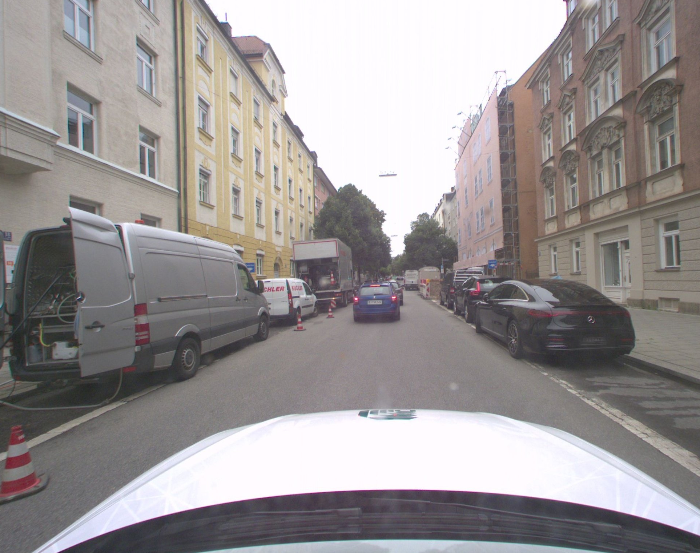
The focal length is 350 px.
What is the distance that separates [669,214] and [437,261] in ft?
140

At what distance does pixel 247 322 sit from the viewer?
8651 millimetres

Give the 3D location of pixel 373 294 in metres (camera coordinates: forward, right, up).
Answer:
(12.43, 0.90, -0.64)

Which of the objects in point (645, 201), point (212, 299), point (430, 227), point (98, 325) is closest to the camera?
point (98, 325)

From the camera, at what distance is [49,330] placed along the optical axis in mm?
5694

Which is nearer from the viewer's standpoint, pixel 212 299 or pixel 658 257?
pixel 212 299

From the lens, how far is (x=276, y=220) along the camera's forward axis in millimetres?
31223

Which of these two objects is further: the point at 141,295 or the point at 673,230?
the point at 673,230

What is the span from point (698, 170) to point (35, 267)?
16051mm

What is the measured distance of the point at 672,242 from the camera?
11.3 meters

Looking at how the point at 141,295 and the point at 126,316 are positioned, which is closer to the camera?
the point at 126,316

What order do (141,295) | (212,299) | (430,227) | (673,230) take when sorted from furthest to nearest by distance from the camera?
(430,227) → (673,230) → (212,299) → (141,295)

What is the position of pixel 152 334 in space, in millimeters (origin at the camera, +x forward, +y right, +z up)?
(5436, -2838, -838)

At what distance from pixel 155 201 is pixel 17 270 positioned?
439 inches

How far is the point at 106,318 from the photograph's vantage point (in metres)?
4.68

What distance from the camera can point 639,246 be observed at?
40.6ft

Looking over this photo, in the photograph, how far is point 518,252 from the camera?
24926 mm

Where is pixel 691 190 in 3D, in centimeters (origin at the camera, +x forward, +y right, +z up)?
(977, 1042, 258)

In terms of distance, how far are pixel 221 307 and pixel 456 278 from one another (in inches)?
485

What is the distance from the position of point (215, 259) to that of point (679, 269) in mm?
13832

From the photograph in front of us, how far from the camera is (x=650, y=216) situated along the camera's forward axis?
1178 cm

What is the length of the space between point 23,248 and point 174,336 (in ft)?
7.72

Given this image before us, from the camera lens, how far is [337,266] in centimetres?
2192
